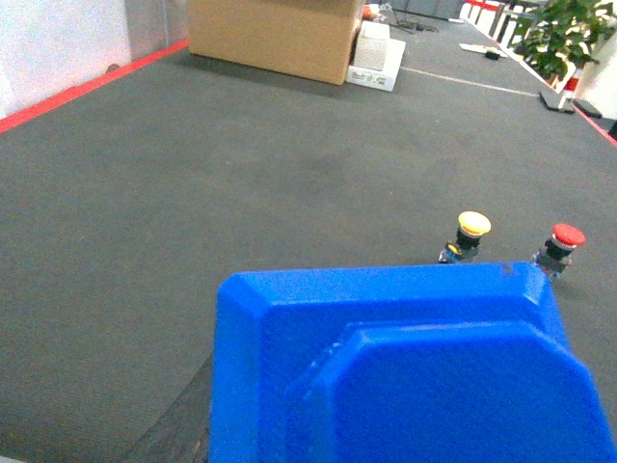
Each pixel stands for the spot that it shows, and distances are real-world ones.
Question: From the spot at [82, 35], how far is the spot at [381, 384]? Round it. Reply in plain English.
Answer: Going straight from the spot at [82, 35] to the spot at [381, 384] covers 41 inches.

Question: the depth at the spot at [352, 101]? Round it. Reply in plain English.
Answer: The spot at [352, 101] is at a depth of 40 inches.

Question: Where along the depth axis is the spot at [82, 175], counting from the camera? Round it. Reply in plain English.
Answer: The spot at [82, 175] sits 23 inches from the camera.

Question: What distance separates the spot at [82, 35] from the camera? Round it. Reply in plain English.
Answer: The distance between the lens and the spot at [82, 35] is 33 inches.

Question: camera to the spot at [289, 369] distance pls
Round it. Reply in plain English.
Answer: The spot at [289, 369] appears at a camera distance of 3 inches.

